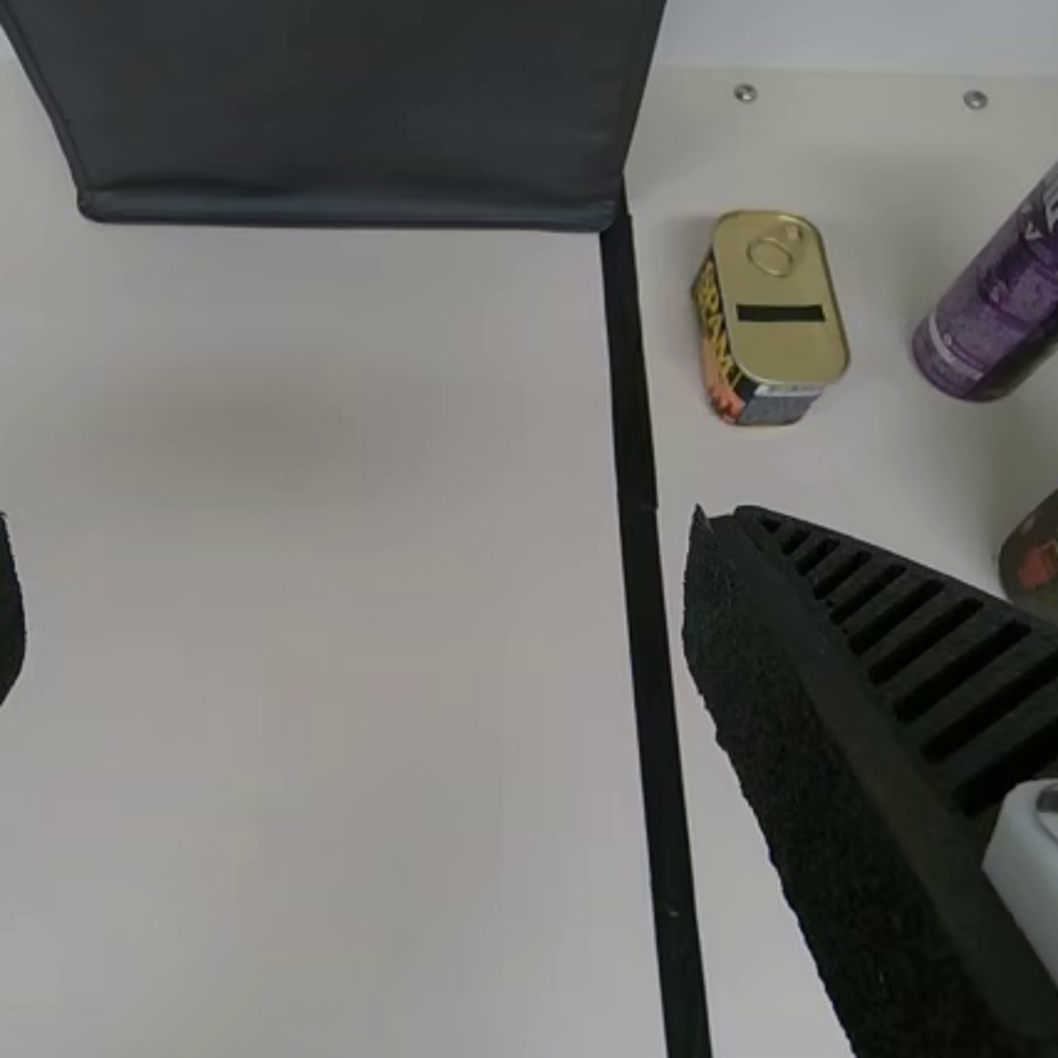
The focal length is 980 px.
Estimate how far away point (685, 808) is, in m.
0.413
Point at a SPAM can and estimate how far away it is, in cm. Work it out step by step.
Location: (776, 350)
Opposite edges: (756, 211), (784, 422)
Apparent span = √((784 - 756)² + (422 - 211)²) = 213 px
Actual span ≈ 10.8 cm
Depth = focal length × actual span / apparent span = 980 × 10.8 / 213 = 49.7 cm
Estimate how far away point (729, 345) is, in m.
0.461
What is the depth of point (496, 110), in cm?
47.1
